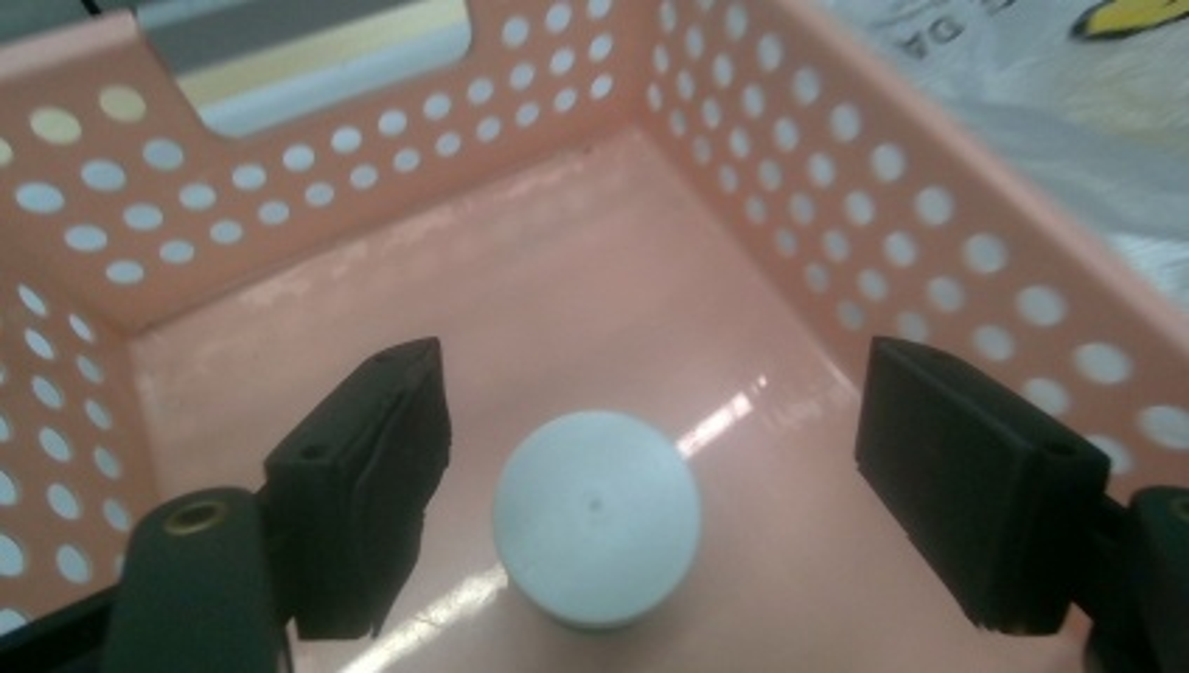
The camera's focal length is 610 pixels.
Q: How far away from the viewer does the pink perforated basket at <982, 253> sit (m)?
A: 0.132 metres
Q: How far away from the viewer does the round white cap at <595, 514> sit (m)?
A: 0.117 metres
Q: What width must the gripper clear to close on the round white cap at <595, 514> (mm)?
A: 40 millimetres
